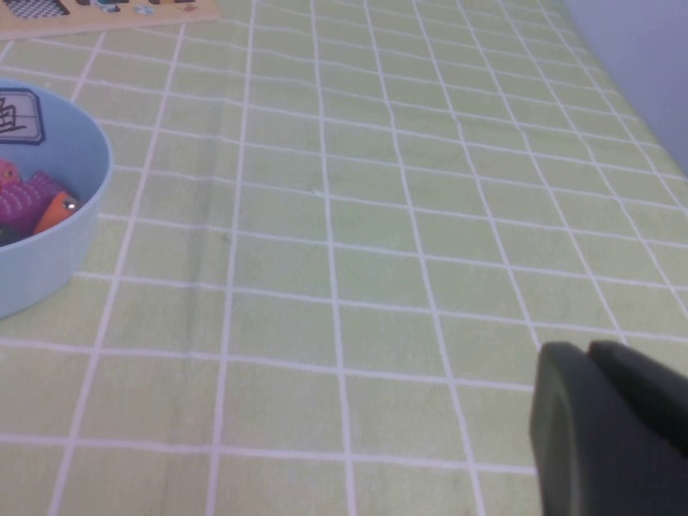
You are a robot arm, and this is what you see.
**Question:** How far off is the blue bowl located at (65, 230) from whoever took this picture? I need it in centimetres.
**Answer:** 25.5 cm.

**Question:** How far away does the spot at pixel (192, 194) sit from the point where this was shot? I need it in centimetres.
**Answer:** 35.9 cm.

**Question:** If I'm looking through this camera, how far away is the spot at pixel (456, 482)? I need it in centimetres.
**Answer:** 25.8 cm.

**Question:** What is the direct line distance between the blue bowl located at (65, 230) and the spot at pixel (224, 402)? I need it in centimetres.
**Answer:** 9.2 cm.

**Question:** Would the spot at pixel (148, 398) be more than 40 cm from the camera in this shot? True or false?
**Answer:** False.

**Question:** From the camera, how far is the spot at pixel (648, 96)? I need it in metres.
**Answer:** 0.586 m.

